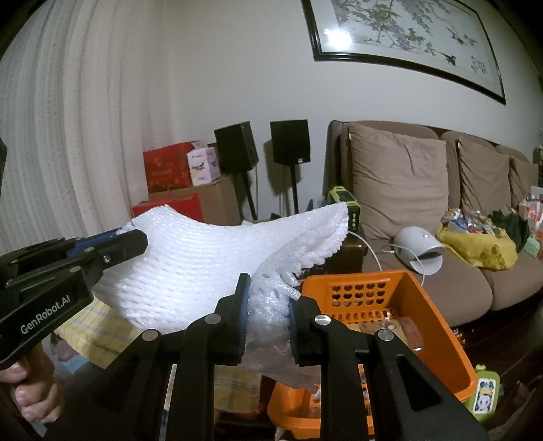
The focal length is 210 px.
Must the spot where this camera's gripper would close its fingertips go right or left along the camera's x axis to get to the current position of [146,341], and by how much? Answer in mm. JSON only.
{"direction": "left", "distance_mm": 45}

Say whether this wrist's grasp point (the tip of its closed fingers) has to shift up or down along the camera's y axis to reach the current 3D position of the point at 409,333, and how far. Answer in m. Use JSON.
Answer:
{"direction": "down", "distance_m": 0.120}

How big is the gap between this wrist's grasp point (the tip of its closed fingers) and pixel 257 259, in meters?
0.02

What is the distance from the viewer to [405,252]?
0.60m

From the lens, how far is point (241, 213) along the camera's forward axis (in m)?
1.22

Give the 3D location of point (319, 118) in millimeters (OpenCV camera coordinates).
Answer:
(295, -594, 1030)

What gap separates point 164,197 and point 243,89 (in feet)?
2.46

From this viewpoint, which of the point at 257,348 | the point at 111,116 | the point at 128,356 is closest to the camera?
the point at 128,356

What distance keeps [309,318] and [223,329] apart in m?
0.04

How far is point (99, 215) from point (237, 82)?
0.99 meters

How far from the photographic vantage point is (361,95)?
0.92 meters

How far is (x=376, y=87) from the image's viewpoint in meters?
0.87

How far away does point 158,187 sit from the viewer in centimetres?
88.4

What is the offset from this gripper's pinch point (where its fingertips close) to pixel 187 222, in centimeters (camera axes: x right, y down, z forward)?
(-7.1, -3.9, 4.6)

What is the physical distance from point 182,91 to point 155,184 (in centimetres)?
65.9

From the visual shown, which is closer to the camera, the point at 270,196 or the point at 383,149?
the point at 383,149

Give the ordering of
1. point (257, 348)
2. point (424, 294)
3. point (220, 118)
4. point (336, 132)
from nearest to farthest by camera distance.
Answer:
1. point (257, 348)
2. point (424, 294)
3. point (336, 132)
4. point (220, 118)

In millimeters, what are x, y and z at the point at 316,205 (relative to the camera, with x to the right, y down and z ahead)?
(253, -97, 1021)

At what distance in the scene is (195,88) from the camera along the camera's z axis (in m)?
1.03

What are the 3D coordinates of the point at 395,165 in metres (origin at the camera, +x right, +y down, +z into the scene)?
(0.570, -0.264, 0.769)

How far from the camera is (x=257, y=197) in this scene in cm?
128.5

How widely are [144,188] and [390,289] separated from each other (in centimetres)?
104.3

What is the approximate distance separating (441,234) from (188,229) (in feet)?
3.17

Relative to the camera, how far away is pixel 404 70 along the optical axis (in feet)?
2.55

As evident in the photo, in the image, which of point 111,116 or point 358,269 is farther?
point 111,116

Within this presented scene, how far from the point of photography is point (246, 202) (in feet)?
4.21

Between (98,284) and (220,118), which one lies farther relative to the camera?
(220,118)
